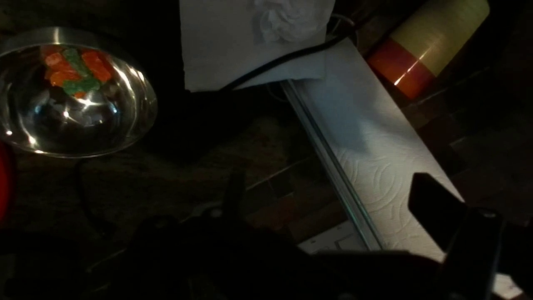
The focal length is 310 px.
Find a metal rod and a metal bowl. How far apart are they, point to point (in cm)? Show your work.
Metal rod: at (333, 162), depth ≈ 25.7 cm
Metal bowl: at (83, 108), depth ≈ 26.2 cm
Gap across the image ≈ 21.8 cm
Depth gap = 26.2 − 25.7 = 0.5 cm
Total distance = √(gap across the image² + depth gap²) = √(21.8² + 0.5²) = 21.8 cm
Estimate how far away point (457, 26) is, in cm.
33.3
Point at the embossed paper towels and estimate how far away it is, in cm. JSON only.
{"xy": [375, 154], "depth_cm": 25.0}
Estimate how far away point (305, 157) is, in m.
0.546
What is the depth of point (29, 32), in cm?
21.1
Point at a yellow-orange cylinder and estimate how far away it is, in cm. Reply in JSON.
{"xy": [429, 50], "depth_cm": 33.4}
